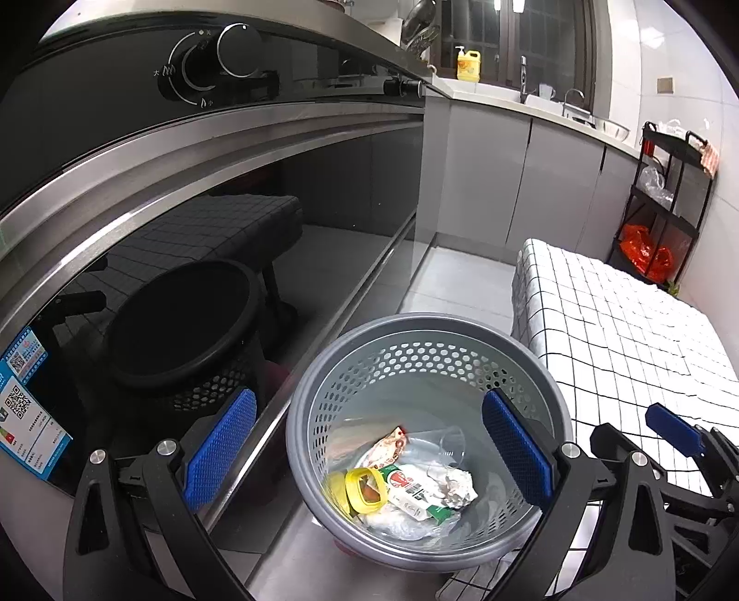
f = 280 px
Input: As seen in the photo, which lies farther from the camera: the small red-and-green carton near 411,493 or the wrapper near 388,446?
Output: The wrapper
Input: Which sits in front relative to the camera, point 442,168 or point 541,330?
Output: Point 541,330
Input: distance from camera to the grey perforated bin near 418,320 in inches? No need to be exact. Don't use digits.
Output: Thirteen inches
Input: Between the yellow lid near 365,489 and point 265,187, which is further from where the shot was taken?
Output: The yellow lid near 365,489
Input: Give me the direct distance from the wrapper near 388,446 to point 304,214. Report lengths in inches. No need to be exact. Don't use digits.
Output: Fifteen inches
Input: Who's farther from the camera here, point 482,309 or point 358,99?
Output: Point 482,309
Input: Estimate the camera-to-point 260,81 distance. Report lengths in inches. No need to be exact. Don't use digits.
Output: Six inches
